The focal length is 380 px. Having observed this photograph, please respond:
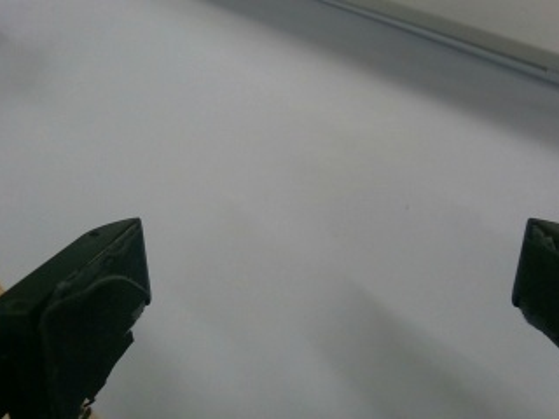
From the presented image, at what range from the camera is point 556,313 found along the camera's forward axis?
75 mm

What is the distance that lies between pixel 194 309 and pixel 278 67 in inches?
5.91

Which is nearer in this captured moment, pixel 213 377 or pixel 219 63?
pixel 213 377

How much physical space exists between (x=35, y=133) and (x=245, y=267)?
16.5cm

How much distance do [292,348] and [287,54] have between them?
0.571ft

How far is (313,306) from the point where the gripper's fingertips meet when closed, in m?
0.050

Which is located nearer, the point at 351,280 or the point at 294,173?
the point at 351,280

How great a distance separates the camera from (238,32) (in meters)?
0.255

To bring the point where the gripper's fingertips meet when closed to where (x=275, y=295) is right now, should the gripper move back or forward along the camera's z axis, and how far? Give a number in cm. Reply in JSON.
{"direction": "forward", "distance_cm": 4.4}

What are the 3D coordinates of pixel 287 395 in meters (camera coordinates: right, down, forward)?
(0.003, 0.067, 0.136)

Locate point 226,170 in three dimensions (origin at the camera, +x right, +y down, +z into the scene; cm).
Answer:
(-2.7, -2.0, 19.4)

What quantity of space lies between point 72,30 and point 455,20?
0.267m

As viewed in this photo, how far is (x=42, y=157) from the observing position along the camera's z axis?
0.222 metres

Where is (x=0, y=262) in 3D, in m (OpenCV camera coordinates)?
(-0.135, 0.026, 0.189)

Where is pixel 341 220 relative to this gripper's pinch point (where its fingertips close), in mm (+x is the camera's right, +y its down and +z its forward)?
(14, -1, 57)

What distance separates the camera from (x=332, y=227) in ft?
0.549

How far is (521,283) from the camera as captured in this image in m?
0.084

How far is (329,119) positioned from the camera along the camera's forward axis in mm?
201

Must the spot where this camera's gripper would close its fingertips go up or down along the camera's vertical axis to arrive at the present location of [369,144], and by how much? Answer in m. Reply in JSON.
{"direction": "up", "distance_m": 0.039}

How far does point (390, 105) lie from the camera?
0.199 meters

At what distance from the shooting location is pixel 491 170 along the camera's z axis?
0.169m

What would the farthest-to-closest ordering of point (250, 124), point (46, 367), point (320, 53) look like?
point (320, 53) > point (250, 124) > point (46, 367)

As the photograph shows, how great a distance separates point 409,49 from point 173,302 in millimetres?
189

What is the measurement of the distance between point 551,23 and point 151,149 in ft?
0.730

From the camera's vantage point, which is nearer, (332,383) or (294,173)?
(332,383)

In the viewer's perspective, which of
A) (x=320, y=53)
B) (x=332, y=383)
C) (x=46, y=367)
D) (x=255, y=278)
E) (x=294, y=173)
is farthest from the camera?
(x=320, y=53)

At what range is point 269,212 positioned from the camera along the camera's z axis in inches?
6.96
